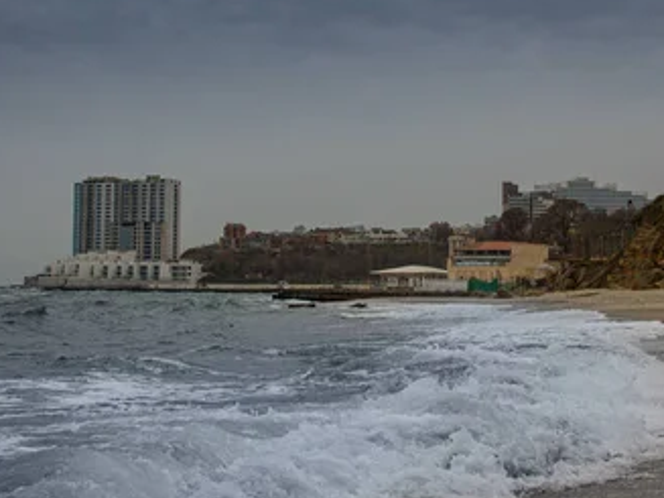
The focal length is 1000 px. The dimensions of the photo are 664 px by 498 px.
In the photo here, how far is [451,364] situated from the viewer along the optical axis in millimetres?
16469

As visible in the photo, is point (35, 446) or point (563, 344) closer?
point (35, 446)

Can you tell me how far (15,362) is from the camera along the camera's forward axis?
20.6m

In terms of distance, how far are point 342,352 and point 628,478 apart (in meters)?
15.3

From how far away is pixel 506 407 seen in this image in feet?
30.6

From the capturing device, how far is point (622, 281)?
65644 mm

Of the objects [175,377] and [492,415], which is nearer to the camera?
[492,415]

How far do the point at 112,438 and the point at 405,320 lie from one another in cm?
3537

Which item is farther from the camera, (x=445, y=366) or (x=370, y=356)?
(x=370, y=356)

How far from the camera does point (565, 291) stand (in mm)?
74689

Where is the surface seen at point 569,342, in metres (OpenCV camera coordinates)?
(4.95, 1.94, 20.91)

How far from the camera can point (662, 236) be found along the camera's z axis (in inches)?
2552

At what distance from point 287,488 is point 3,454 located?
3.49 metres

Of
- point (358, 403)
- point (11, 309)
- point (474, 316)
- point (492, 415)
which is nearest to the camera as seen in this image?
point (492, 415)

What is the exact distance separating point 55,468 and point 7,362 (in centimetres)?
1363

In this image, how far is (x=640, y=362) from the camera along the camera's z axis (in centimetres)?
1580

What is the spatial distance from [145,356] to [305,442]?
1500cm

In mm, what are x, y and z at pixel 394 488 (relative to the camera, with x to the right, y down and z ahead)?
(416, 1572, 6676)

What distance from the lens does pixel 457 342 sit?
23958 millimetres

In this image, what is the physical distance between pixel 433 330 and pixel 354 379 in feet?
57.3

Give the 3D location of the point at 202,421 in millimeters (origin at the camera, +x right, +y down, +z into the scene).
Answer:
(-1292, 1716, 10135)

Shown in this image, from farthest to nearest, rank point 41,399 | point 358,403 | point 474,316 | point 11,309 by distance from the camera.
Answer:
point 11,309, point 474,316, point 41,399, point 358,403

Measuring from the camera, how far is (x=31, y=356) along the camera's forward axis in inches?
882
